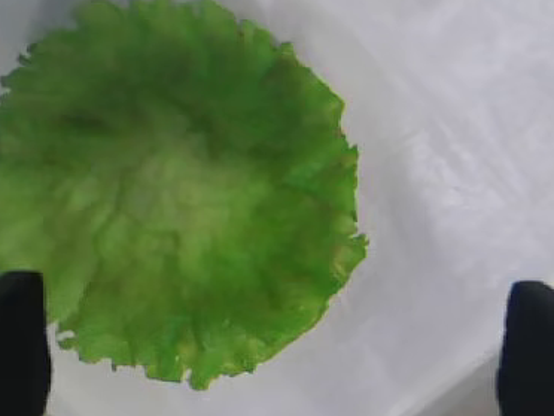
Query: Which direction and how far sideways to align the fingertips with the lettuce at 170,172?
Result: Left by 3.4 cm
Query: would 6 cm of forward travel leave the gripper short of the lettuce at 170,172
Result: Yep
